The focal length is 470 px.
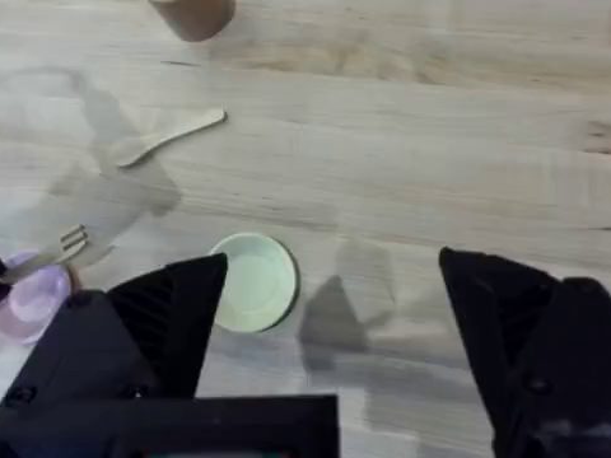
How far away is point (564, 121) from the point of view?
1.178 ft

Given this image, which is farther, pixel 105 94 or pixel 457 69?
pixel 105 94

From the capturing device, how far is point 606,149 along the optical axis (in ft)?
1.147

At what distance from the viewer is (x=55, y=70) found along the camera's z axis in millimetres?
455

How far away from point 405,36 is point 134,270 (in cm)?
30.8

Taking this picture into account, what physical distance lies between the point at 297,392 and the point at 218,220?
154 millimetres

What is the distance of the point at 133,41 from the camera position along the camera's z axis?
0.445 m

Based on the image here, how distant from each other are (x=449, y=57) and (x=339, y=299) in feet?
0.730

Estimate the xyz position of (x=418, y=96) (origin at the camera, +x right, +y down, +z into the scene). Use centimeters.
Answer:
(9.5, -11.2, 38.5)

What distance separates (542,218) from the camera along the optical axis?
1.150ft

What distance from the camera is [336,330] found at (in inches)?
14.42

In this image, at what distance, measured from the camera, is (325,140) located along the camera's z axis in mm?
394

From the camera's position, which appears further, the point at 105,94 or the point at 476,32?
the point at 105,94

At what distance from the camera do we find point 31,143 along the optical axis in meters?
0.446

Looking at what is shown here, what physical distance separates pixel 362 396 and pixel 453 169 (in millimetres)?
192

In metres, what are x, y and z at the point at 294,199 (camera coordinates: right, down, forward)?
(-0.009, -0.025, 0.390)
